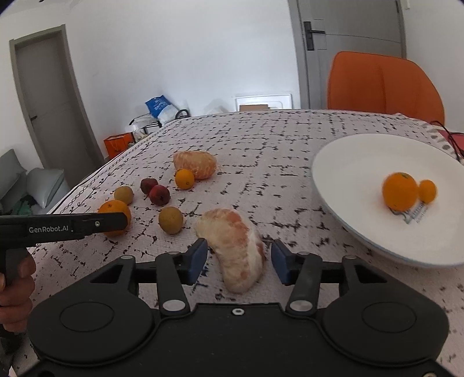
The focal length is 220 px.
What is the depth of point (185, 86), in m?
1.767
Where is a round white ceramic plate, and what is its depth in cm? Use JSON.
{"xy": [350, 169], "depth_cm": 21.7}
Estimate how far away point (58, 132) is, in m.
1.765
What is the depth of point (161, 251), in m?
0.187
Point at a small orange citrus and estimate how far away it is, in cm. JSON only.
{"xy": [184, 177], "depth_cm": 25.9}
